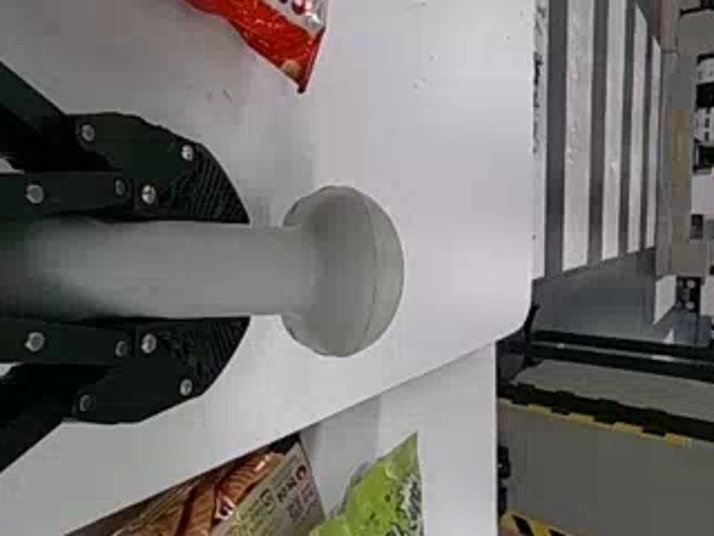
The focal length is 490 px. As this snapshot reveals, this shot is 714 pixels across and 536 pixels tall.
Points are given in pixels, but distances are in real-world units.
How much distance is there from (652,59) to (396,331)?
5797 mm

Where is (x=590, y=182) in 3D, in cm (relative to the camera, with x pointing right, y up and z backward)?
(163.8, 60.4, -326.6)

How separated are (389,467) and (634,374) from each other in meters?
2.73

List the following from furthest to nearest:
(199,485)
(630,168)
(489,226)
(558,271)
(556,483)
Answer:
1. (630,168)
2. (558,271)
3. (556,483)
4. (489,226)
5. (199,485)

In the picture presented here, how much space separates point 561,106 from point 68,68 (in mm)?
2997

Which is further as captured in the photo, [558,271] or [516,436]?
[558,271]

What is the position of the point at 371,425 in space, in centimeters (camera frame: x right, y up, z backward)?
(1.2, -12.2, -37.7)

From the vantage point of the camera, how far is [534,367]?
2.43m

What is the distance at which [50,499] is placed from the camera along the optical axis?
187 millimetres

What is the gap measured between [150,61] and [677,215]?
23.154ft

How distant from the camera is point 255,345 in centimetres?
25.3

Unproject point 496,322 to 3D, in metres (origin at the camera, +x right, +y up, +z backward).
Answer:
(0.136, -0.053, -0.461)

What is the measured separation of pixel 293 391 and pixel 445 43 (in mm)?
278

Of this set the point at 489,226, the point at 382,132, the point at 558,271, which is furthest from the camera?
the point at 558,271

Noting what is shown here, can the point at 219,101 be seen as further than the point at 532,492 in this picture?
No

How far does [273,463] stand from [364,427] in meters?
0.11

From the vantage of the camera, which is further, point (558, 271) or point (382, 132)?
point (558, 271)

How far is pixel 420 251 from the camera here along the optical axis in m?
0.36

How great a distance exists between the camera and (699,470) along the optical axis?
1.77 metres

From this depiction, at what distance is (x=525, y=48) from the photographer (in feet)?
1.57

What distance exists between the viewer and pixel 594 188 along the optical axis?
11.066 feet

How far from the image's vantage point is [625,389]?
2.17 metres

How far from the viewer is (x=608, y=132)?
11.735 ft
